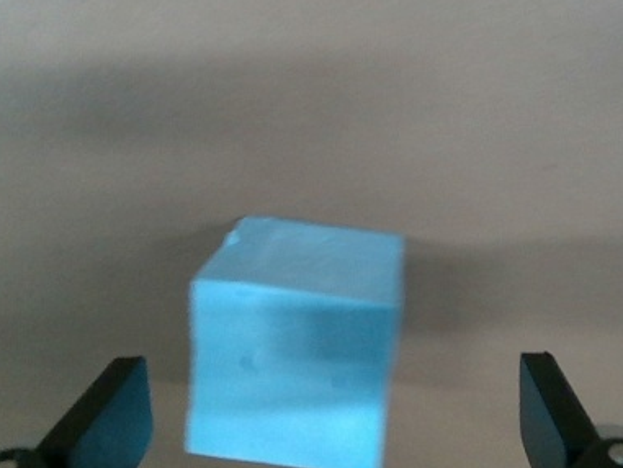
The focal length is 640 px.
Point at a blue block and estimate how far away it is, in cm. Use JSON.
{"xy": [296, 303], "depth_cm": 18.3}
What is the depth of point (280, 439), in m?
0.19
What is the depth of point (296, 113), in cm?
22.8
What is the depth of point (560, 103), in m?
0.22
